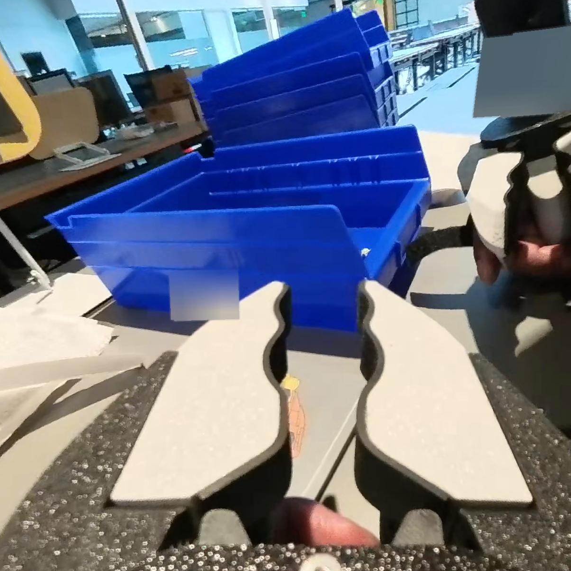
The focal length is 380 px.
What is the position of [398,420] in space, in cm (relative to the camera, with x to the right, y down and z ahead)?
(2.3, 2.7, 7.2)

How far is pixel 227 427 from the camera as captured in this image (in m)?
0.073

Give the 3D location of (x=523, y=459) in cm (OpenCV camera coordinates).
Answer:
(4.3, 3.1, 6.1)

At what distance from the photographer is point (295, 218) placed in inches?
9.46

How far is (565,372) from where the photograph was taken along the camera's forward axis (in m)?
0.202

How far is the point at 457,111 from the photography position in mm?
1040

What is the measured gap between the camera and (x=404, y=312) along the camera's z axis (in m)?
0.105

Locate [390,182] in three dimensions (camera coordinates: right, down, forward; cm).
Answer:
(11.3, -10.5, 40.1)

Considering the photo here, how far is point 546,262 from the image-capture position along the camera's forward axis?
9.85 inches

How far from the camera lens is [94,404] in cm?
28.7

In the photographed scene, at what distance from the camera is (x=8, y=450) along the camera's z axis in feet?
0.875

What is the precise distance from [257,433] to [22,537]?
0.037 metres

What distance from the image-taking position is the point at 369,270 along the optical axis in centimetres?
25.5

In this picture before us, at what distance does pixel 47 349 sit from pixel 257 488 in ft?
1.041
